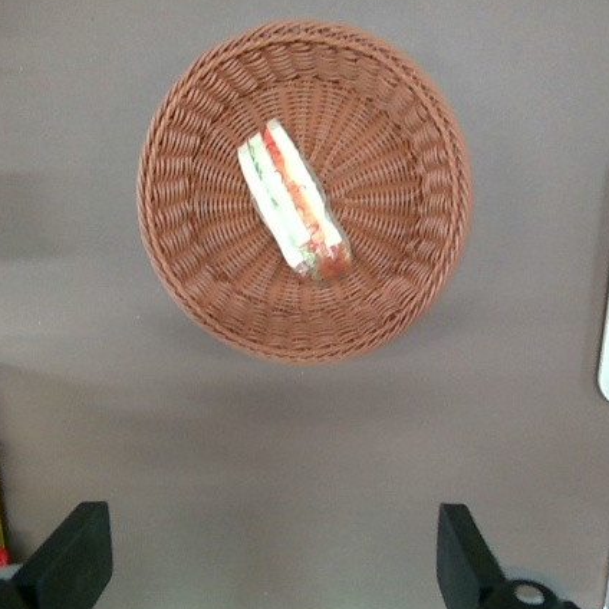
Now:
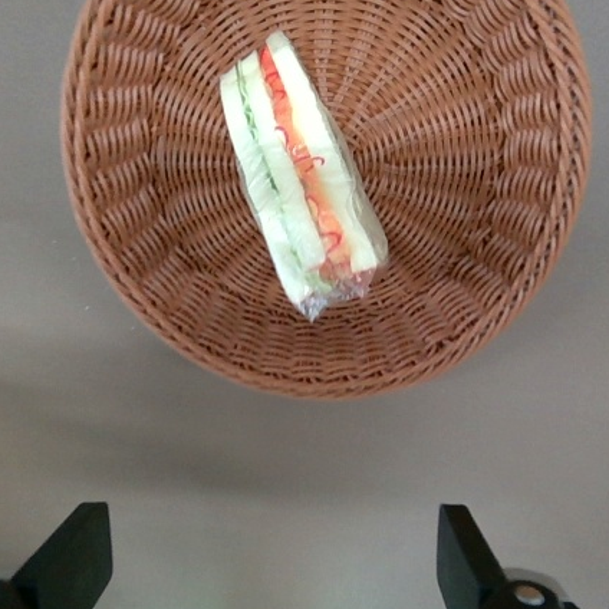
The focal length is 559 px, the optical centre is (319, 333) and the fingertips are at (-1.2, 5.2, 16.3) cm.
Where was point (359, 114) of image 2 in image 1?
[326, 167]
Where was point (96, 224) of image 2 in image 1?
[157, 244]
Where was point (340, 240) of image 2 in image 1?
[318, 228]
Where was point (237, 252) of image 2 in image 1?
[249, 265]
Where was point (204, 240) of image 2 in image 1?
[225, 258]
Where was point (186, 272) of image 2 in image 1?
[213, 281]
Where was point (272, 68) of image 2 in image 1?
[270, 139]
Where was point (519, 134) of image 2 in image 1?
[429, 174]
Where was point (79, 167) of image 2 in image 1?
[148, 206]
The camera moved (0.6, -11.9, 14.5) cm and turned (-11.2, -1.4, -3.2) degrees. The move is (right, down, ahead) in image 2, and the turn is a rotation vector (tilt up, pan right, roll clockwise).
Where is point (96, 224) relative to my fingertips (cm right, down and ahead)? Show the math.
Same point in image 1: (157, 244)
Lens distortion: small
Without the rotation = (157, 244) rotated by (11.2, 1.4, 3.2) degrees = (172, 119)
Shift in y = 119 - 224 = -105 px
Pixels from centre = 119 - 333 = -214 px
Depth = (focal length × move down - pixels from centre × move ahead) / shift = (559 × (-11.9) - (-214) × 14.5) / (-105) = (-6652.1 - (-3103)) / (-105) = -3549.1 / (-105) = 33.8 cm
Right of the camera = (x - centre x) × depth / focal length = (96 - 319) × 33.8 / 559 = -13.5 cm
Down from the camera = (y - centre y) × depth / focal length = (224 - 333) × 33.8 / 559 = -6.6 cm
Offset = (right, down, depth) - fingertips = (-13.5, -6.6, 33.8) - (-1.2, 5.2, 16.3) = (-12.3, -11.8, 17.5) cm
Between the fingers? no
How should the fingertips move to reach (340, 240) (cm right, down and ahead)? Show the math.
Same point in image 1: (318, 228)
Lens distortion: small
Without the rotation = (318, 228) rotated by (11.2, 1.4, 3.2) degrees = (341, 109)
Shift in y = 109 - 240 = -131 px
Pixels from centre = 109 - 333 = -224 px
Depth = (focal length × move down - pixels from centre × move ahead) / shift = (559 × (-11.9) - (-224) × 14.5) / (-131) = (-6652.1 - (-3248)) / (-131) = -3404.1 / (-131) = 26.0 cm
Right of the camera = (x - centre x) × depth / focal length = (340 - 319) × 26.0 / 559 = 1.0 cm
Down from the camera = (y - centre y) × depth / focal length = (240 - 333) × 26.0 / 559 = -4.3 cm
Offset = (right, down, depth) - fingertips = (1.0, -4.3, 26.0) - (-1.2, 5.2, 16.3) = (2.2, -9.5, 9.7) cm
Between the fingers? no
